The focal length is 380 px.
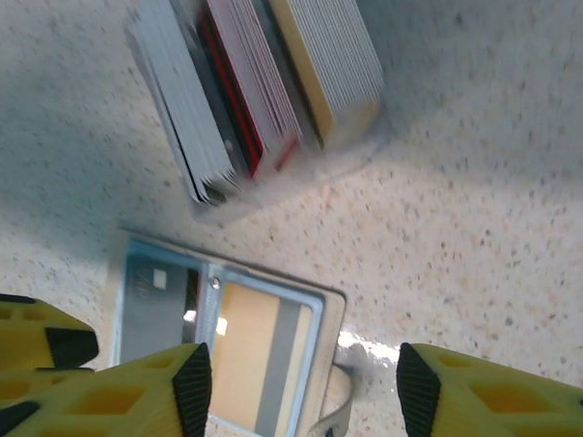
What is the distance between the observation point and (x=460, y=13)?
0.565 ft

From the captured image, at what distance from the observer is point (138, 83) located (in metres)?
0.237

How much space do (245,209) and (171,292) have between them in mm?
70

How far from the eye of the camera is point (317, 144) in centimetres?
15.7

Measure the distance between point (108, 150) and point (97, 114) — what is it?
0.025 m

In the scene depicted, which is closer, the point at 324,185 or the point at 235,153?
the point at 235,153

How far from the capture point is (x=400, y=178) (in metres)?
0.189

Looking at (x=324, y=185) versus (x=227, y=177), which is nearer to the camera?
(x=227, y=177)

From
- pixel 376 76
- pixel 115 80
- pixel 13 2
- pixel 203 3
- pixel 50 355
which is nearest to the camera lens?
pixel 376 76

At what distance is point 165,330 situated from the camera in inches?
9.27

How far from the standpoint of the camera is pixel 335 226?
0.664 ft

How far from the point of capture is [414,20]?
179 millimetres

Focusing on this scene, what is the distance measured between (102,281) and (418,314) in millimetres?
209

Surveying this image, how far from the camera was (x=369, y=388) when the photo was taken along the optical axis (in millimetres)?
205

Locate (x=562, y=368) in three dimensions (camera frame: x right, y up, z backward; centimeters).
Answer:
(12.7, -7.0, -17.2)

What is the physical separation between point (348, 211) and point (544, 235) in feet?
0.300

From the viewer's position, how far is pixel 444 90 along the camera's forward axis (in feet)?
0.583

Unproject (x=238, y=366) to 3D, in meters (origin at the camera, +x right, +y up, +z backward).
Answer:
(-0.031, -0.087, -0.221)

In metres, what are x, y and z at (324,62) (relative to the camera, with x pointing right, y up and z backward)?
(0.011, 0.050, -0.121)

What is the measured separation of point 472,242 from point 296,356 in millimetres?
110

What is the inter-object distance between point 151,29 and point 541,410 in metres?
0.183

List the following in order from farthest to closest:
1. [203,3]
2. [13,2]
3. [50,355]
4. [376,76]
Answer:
[13,2]
[50,355]
[203,3]
[376,76]

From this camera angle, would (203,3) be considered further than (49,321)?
No
